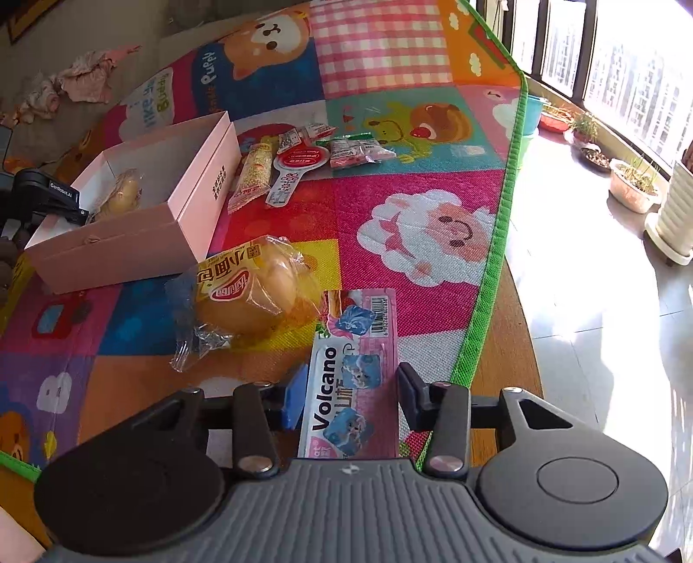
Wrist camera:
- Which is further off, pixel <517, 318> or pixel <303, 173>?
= pixel <303, 173>
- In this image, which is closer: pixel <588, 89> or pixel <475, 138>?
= pixel <475, 138>
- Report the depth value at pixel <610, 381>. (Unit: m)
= 0.645
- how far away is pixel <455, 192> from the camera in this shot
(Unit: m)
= 0.287
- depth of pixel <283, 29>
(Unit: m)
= 0.368
